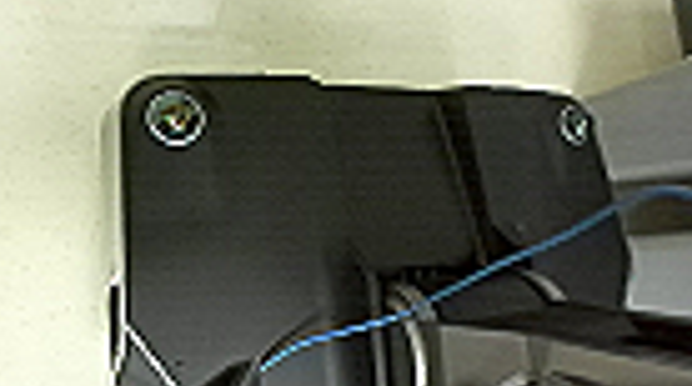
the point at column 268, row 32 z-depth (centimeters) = 80.5
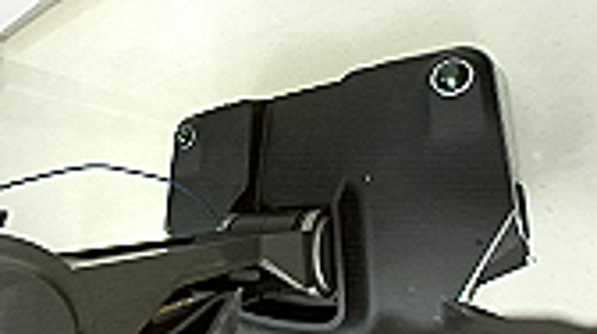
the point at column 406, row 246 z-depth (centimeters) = 44.4
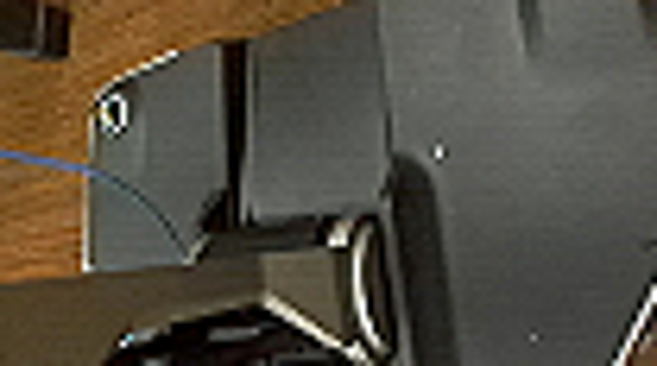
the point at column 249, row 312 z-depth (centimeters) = 40.3
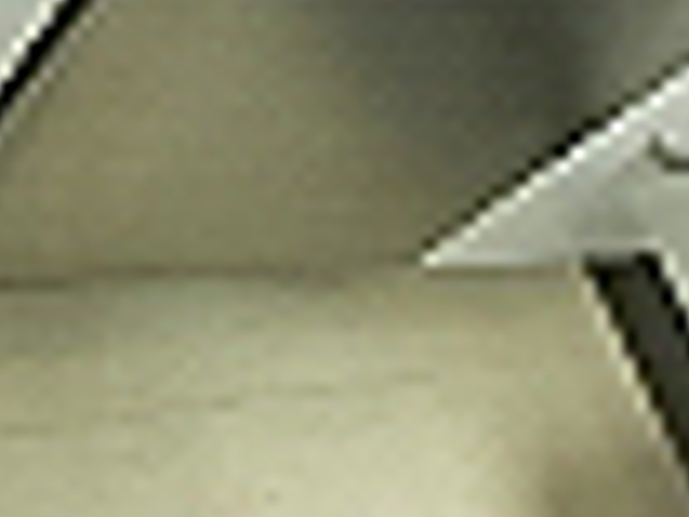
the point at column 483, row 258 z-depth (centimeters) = 144.1
